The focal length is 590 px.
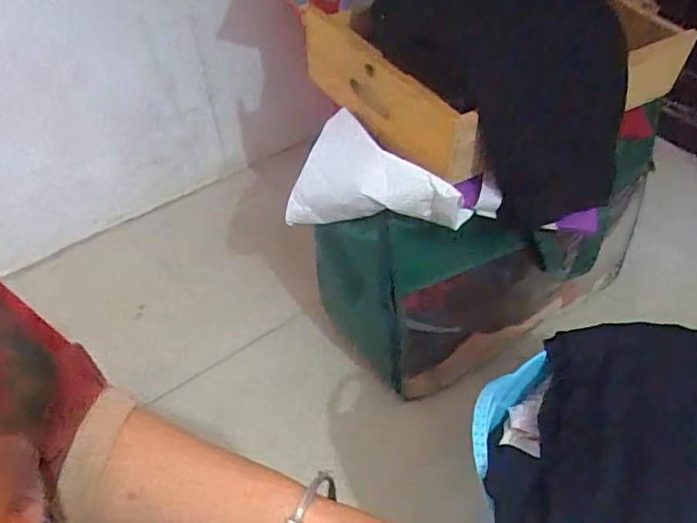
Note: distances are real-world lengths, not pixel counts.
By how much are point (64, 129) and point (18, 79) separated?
122 millimetres

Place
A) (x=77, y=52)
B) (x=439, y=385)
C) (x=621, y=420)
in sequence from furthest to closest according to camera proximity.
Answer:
1. (x=77, y=52)
2. (x=439, y=385)
3. (x=621, y=420)

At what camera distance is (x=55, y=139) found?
47.27 inches

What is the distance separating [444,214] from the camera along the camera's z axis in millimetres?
724

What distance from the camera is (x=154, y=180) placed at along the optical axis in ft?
4.294

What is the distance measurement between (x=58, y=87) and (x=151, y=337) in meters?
0.526

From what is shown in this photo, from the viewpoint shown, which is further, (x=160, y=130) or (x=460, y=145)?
(x=160, y=130)

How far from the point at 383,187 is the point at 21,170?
0.845 meters

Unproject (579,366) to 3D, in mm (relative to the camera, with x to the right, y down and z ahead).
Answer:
(281, 128, 720)

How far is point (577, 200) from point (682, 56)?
0.284m

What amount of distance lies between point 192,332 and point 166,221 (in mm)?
283

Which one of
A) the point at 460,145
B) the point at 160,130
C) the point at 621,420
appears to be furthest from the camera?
the point at 160,130

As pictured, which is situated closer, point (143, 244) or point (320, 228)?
point (320, 228)

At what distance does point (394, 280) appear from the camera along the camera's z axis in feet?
2.829

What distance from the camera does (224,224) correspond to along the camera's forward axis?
1.314 metres

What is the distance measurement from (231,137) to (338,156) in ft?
1.900

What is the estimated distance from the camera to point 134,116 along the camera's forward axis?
1244 mm

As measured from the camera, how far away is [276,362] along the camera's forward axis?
1148 mm

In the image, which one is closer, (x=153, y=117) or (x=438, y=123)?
(x=438, y=123)

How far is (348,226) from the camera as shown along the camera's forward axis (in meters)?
0.820

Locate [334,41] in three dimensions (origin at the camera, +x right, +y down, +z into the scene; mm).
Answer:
(-20, -308, 827)

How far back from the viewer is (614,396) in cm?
68.6

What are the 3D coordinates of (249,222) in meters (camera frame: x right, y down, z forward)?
(-0.219, -0.086, 1.307)
